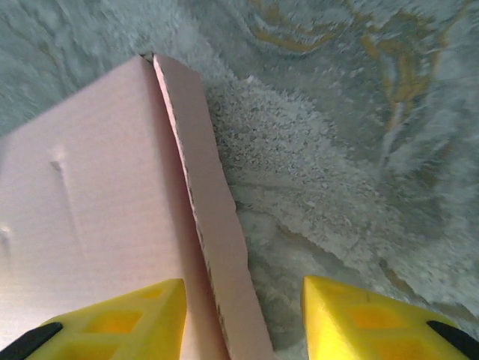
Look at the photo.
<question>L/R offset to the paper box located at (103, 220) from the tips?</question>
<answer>Taken left-right from the claw, the paper box located at (103, 220) is located 5.6 cm left.</answer>
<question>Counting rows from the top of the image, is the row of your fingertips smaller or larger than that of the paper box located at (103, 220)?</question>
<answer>The row number is larger for the fingertips.</answer>
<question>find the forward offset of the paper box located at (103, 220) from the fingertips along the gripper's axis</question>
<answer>The approach-axis offset between the TCP and the paper box located at (103, 220) is 3.0 cm.</answer>
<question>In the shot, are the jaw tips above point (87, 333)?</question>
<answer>Yes.</answer>
